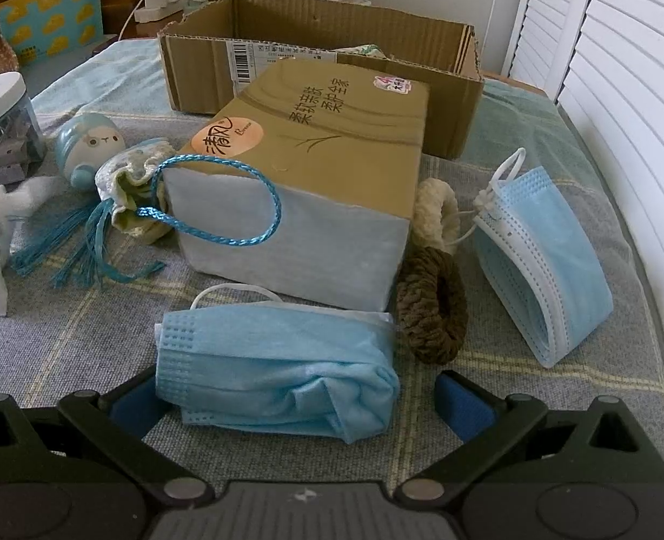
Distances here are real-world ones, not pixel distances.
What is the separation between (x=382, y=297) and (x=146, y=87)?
1.029 ft

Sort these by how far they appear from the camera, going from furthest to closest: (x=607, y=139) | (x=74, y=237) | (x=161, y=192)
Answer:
(x=607, y=139)
(x=74, y=237)
(x=161, y=192)

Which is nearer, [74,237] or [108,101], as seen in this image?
[74,237]

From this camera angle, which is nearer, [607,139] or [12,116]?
[12,116]

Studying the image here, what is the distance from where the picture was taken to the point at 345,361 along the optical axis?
0.383 feet

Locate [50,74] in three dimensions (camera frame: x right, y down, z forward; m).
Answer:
(-0.533, -0.383, 0.566)

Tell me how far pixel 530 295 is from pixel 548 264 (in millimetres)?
18

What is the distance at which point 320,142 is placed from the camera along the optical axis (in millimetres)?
155

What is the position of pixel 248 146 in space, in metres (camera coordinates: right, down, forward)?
(-0.032, -0.049, 0.150)

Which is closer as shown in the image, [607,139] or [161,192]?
[161,192]

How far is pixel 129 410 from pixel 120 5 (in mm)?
961

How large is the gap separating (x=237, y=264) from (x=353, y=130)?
76 millimetres

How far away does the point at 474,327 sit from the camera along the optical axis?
17.3 cm

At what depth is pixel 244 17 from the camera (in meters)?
0.332

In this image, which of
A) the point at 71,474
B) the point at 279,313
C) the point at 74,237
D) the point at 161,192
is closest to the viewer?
the point at 71,474

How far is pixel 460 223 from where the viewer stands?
0.215 m

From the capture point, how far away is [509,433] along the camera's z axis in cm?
7.4

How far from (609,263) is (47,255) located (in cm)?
33.1

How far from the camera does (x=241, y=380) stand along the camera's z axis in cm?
11.2

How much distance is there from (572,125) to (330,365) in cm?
42.6

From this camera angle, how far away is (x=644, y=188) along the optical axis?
0.782ft

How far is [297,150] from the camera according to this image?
15.0 cm

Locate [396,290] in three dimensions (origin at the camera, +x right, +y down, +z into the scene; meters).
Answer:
(0.027, 0.009, 0.171)
